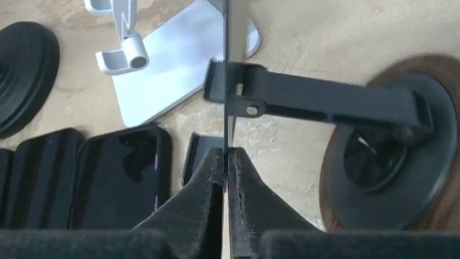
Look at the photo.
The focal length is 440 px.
Input: Suppose a robot must pull the black stand at pixel (x=14, y=66), not push it, so it ends up further off-centre in the image. Which side of the black stand at pixel (x=14, y=66) should the gripper hold, right or left?
Output: Left.
Input: To push the black glossy smartphone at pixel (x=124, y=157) off the farther of the photo's left and right edges, which side of it do I poke, right or left?
Output: Left.
